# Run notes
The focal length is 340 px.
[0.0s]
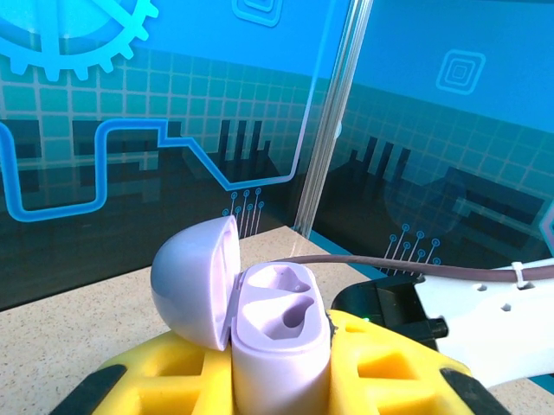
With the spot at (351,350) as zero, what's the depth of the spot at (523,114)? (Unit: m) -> It's 0.531 metres deeper.
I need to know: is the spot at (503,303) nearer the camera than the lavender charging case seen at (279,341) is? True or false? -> False.
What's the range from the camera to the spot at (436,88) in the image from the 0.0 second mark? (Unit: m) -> It's roughly 0.690 metres from the lens.
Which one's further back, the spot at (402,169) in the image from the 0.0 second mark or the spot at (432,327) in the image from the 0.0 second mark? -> I'd go with the spot at (402,169) in the image from the 0.0 second mark.
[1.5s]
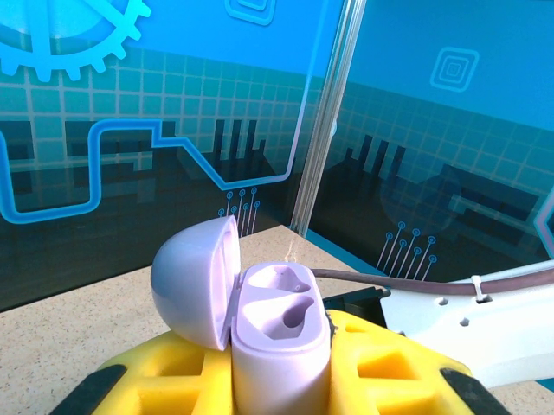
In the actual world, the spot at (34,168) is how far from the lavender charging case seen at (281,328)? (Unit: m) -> Around 0.531 metres, point to point.
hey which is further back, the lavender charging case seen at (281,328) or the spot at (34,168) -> Looks like the spot at (34,168).
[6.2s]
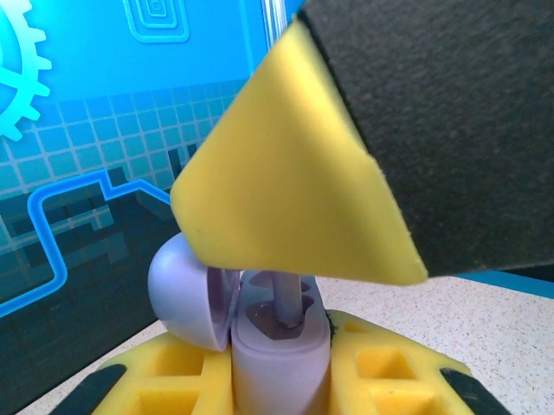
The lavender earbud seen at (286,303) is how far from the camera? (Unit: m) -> The lavender earbud seen at (286,303) sits about 0.068 metres away.
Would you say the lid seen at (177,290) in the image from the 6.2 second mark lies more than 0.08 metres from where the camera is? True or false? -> False.
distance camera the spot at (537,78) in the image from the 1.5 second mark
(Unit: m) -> 0.572 metres.
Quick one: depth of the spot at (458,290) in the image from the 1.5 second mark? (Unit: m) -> I'd estimate 0.209 metres.
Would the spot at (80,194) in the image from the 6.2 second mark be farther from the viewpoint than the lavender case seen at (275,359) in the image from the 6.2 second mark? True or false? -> True.
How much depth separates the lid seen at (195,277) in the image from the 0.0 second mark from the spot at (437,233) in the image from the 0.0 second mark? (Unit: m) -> Around 0.676 metres deeper.
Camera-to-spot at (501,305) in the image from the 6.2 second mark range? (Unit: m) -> Depth: 0.536 metres.
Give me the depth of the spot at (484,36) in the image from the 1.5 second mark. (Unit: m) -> Depth: 0.614 metres.
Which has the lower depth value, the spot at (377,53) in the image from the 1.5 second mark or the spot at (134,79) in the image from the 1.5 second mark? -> The spot at (134,79) in the image from the 1.5 second mark, it seems.
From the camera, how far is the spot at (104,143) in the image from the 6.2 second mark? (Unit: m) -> The spot at (104,143) in the image from the 6.2 second mark sits about 0.530 metres away.
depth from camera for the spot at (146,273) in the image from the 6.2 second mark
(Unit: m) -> Its depth is about 0.607 metres.
